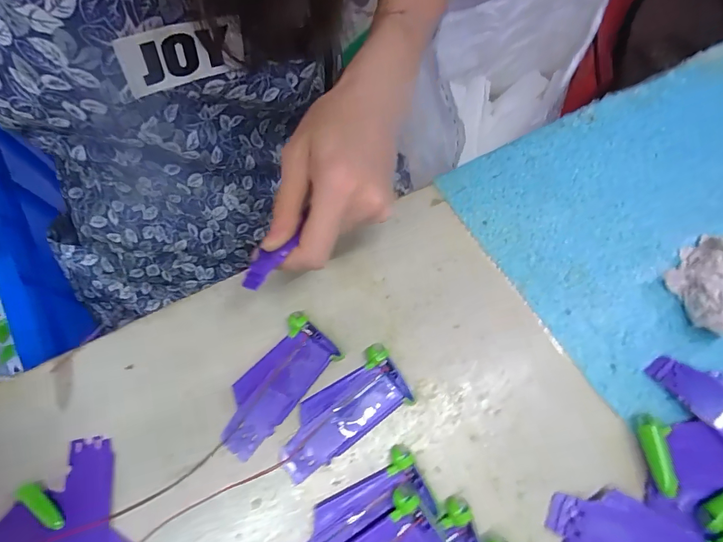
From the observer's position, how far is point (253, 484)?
0.769ft

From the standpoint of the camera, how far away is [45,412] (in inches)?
9.60

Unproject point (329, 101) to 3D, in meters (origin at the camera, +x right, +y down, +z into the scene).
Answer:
(-0.019, -0.099, 0.231)

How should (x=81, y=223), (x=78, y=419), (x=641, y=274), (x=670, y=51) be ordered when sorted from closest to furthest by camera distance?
1. (x=78, y=419)
2. (x=641, y=274)
3. (x=81, y=223)
4. (x=670, y=51)

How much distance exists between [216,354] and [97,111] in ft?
0.520

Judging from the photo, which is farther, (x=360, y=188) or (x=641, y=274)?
(x=641, y=274)

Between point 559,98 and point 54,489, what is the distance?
72.8cm

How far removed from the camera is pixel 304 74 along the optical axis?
26.2cm

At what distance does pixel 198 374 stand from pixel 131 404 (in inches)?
1.72

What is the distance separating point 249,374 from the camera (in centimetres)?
25.5

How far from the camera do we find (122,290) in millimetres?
359

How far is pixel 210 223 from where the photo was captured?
1.157 ft

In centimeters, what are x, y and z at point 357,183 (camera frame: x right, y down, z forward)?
(-0.2, -4.6, 20.9)

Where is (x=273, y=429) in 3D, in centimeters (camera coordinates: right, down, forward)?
(-5.5, 10.0, 24.5)

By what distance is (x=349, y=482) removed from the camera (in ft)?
0.772

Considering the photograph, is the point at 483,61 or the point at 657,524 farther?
the point at 483,61

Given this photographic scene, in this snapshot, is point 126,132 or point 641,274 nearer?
point 126,132

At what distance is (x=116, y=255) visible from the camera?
0.376m

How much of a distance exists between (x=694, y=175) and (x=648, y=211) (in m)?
0.063

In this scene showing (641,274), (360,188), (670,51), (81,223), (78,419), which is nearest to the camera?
(360,188)

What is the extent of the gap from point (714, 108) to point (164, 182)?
476 millimetres

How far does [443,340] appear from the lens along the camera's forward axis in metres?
0.270

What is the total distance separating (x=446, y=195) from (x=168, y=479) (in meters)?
0.272
